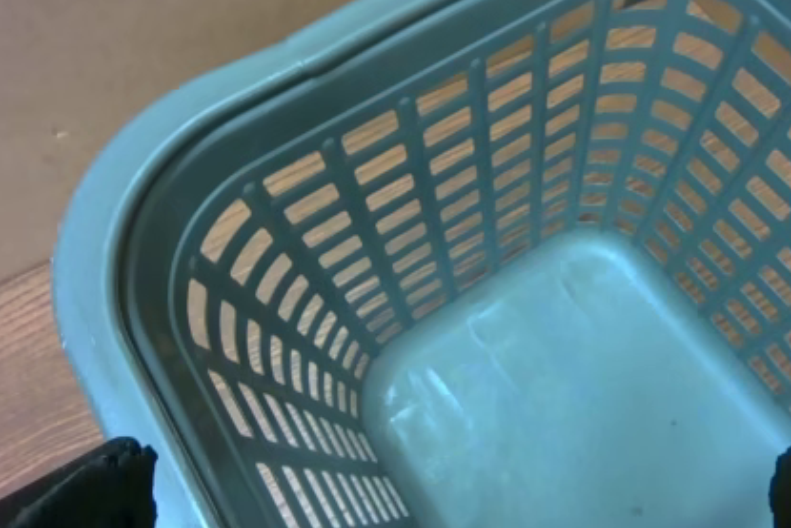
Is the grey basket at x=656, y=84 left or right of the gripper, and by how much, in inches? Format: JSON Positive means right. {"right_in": 3.4}
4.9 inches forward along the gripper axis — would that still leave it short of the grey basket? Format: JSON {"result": true}
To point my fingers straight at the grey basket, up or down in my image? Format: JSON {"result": "up"}
